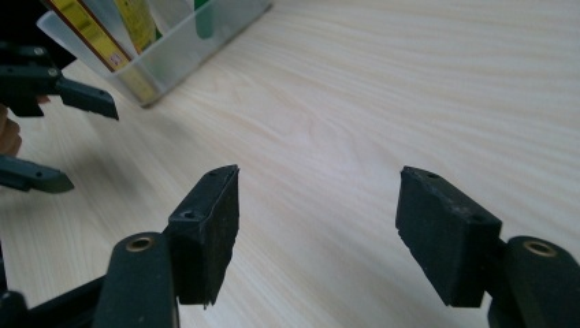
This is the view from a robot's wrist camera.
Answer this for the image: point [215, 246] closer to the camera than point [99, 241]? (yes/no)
yes
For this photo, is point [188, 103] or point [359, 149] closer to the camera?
point [359, 149]
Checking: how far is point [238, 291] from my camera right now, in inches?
6.8
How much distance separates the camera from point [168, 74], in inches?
12.5
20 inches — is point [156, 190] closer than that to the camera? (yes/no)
yes
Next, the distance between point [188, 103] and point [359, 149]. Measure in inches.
7.5
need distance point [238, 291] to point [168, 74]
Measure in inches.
9.6
